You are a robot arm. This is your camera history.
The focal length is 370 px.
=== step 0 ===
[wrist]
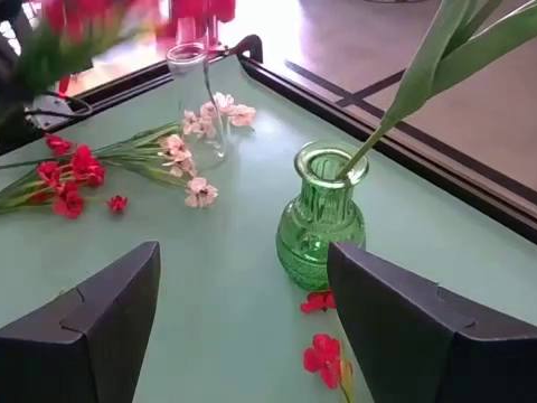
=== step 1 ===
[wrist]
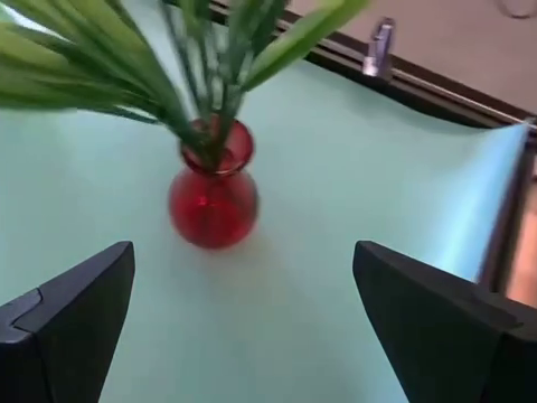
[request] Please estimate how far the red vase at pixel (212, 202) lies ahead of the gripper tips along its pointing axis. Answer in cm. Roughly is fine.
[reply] 13
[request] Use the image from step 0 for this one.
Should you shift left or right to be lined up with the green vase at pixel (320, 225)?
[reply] right
